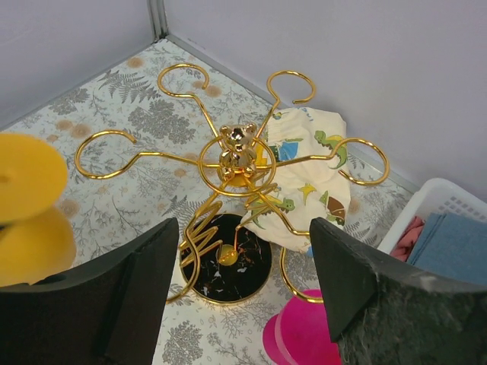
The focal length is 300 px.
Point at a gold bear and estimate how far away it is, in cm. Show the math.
Location: (237, 159)
Opposite edges: (223, 151), (255, 152)
Size in the image = √((255 - 223)² + (152 - 151)²) = 32 px
Physical size ≈ 2.6 cm
Distance = focal length × physical size / size in the image = 300 × 2.6 / 32 = 24.4 cm
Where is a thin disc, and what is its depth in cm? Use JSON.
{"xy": [33, 167], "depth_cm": 21.8}
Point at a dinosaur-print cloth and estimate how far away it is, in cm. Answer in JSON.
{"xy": [312, 190], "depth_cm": 54.4}
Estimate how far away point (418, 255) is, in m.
0.476
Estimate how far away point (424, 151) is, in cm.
57.3
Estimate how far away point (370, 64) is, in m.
0.526
